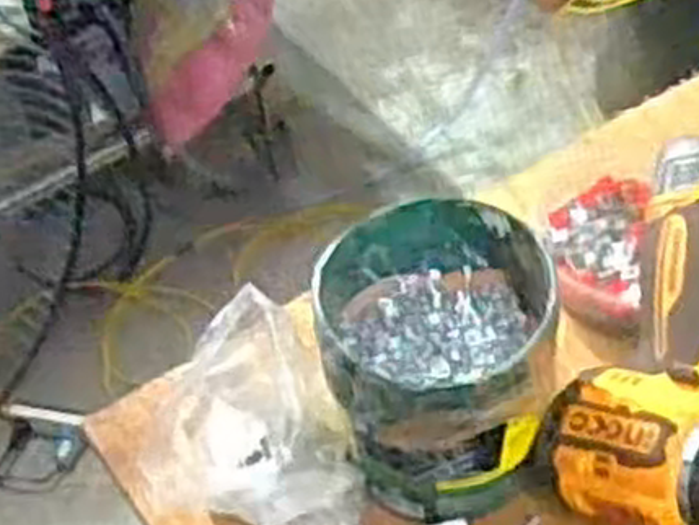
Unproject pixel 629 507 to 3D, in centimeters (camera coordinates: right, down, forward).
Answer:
(13.4, 11.7, 59.3)

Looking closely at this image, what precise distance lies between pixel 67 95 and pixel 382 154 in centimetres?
47.1

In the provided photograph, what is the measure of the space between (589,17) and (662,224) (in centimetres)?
128.8

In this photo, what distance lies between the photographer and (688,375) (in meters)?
0.61

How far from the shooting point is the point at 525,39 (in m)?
2.00

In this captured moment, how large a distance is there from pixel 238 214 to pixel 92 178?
225mm

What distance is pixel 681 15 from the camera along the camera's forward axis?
1660 mm

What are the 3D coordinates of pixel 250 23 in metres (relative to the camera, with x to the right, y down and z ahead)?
(-0.122, -0.298, 1.631)

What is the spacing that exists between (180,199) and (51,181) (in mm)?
187

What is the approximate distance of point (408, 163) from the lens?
194.0 cm

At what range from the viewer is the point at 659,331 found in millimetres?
629

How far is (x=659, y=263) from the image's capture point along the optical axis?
0.64 metres

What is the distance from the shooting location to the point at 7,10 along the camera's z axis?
1.70 meters

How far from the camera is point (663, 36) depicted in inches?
67.00

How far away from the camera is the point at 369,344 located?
60.5cm

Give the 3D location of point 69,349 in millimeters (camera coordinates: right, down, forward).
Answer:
(-376, 119, 1744)
